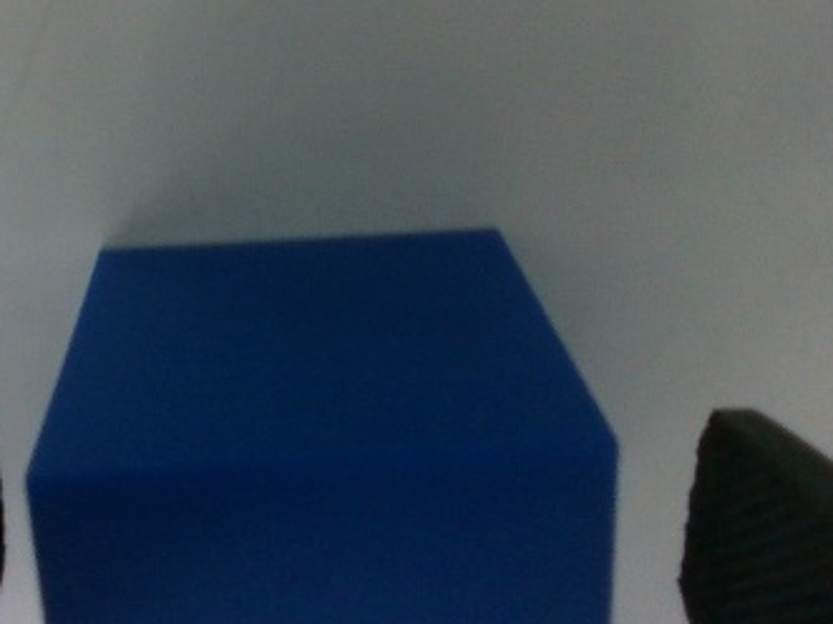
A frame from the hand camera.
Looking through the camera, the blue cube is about 9.5 centimeters away.
